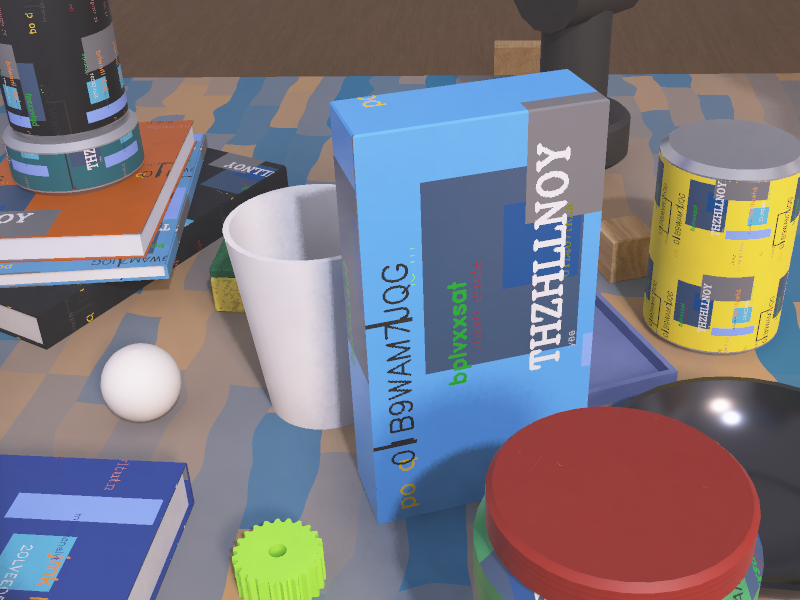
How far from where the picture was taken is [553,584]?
0.271 meters

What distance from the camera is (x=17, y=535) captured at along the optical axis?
419 millimetres

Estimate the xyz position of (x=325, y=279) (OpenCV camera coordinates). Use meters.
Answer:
(-0.033, -0.009, 0.452)

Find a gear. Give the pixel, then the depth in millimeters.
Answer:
[279,562], 411 millimeters

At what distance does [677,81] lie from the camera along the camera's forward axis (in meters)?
0.915

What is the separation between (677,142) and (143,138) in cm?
37.9

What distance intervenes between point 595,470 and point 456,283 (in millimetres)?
118

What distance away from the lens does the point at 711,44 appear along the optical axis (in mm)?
3764

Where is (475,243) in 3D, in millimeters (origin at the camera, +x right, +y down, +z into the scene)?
(29, -22, 390)

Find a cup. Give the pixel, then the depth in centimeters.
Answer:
(295, 300), 45.9 centimeters

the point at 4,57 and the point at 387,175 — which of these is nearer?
the point at 387,175

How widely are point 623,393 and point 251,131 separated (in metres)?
0.452

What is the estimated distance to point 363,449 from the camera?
1.486 ft

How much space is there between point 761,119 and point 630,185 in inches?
6.85

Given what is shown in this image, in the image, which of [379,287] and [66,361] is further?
[66,361]

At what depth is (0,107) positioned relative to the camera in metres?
0.924

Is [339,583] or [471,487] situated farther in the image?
[471,487]

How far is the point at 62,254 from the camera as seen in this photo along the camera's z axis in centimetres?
60.4

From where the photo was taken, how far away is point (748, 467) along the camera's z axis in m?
0.468
